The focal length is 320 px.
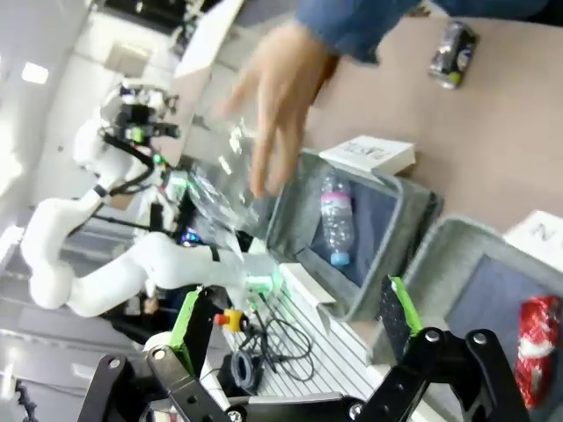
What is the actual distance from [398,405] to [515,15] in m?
0.616

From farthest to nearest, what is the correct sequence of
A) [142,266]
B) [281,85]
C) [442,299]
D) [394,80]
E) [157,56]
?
[157,56] → [142,266] → [394,80] → [442,299] → [281,85]

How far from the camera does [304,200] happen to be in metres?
0.658

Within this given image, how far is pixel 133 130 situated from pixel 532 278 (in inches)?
30.06

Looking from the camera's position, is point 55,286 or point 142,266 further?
point 142,266

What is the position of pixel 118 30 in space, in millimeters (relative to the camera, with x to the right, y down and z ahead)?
(-2615, -3004, 4084)

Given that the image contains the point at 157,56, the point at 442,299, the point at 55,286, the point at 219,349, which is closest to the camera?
the point at 442,299

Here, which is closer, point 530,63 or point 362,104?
point 530,63

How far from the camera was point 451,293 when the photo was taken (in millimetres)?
379

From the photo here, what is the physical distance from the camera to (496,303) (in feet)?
1.098

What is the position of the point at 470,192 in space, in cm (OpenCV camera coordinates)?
(27.0, -3.4, 40.4)

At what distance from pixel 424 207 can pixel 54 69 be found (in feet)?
16.665

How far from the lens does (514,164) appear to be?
34.9cm

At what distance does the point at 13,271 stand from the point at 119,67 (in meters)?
3.458

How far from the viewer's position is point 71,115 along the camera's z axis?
4225 mm

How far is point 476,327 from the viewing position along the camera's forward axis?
35.0 centimetres

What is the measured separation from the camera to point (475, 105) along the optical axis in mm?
410

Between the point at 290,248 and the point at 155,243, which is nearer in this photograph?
the point at 290,248

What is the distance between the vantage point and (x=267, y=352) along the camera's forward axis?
0.921m

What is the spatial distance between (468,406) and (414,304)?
0.332 metres

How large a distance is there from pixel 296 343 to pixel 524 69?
0.812 m

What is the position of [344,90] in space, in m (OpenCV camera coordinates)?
(0.142, -0.285, 0.676)

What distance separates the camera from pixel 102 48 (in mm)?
4082
